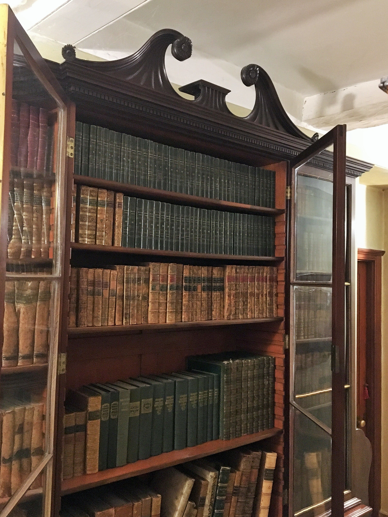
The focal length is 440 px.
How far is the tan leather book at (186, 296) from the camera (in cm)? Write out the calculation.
Endpoints: (187, 265), (186, 321)
True size ≈ 25.2 cm
Size in the image = √((187 − 186)² + (321 − 265)²) = 56 px
Depth = focal length × true size / size in the image = 440 × 25.2 / 56 = 198.0 cm
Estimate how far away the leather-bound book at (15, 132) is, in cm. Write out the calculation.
Endpoints: (15, 99), (15, 166)
True size ≈ 15.4 cm
Size in the image = 166 − 99 = 67 px
Depth = focal length × true size / size in the image = 440 × 15.4 / 67 = 101.1 cm
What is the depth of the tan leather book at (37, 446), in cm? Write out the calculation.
Endpoints: (38, 403), (37, 488)
True size ≈ 26.4 cm
Size in the image = √((38 − 37)² + (488 − 403)²) = 85 px
Depth = focal length × true size / size in the image = 440 × 26.4 / 85 = 136.7 cm
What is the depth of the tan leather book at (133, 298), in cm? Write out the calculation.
Endpoints: (134, 265), (133, 324)
True size ≈ 24.0 cm
Size in the image = √((134 − 133)² + (324 − 265)²) = 59 px
Depth = focal length × true size / size in the image = 440 × 24.0 / 59 = 179.0 cm
